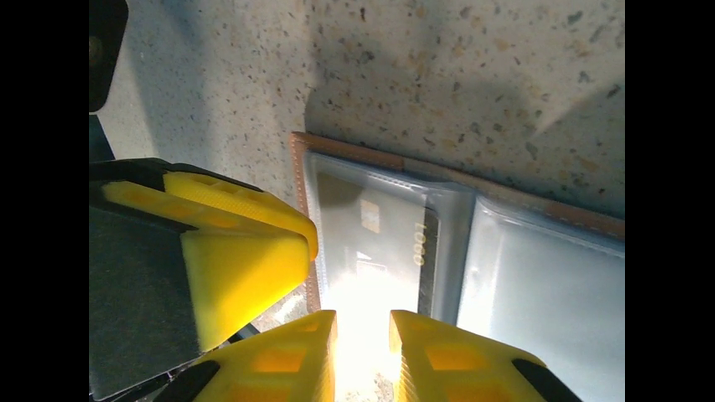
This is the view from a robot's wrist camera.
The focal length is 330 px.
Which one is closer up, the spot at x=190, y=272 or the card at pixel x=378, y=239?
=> the spot at x=190, y=272
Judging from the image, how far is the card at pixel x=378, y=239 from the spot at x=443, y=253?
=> about 0.026 m
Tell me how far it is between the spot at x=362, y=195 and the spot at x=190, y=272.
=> about 0.057 m
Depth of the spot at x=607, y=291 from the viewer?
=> about 0.069 m
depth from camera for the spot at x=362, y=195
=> about 0.112 m
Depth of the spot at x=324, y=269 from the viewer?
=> about 0.148 m
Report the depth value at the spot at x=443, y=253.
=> about 0.095 m
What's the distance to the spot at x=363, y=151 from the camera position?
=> about 0.116 m
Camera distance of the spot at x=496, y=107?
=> about 0.081 m
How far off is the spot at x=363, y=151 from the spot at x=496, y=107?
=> about 0.048 m
